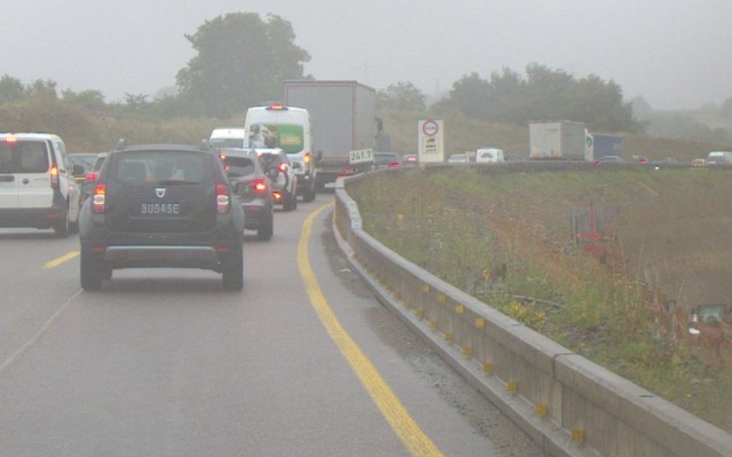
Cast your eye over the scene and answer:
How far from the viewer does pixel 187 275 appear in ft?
102

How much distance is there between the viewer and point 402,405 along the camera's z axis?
694 inches

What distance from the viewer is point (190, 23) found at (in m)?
31.0

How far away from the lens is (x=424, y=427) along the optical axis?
16160 mm

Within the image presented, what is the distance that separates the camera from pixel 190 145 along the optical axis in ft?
101

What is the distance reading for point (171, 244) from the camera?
3084 cm
